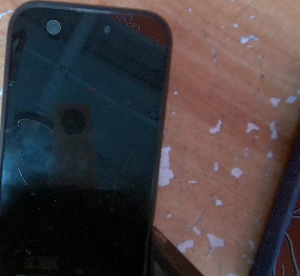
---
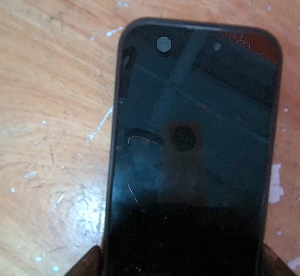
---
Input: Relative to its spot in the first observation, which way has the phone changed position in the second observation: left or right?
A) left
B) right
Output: B) right
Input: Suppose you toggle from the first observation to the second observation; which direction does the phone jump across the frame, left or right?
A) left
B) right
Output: B) right
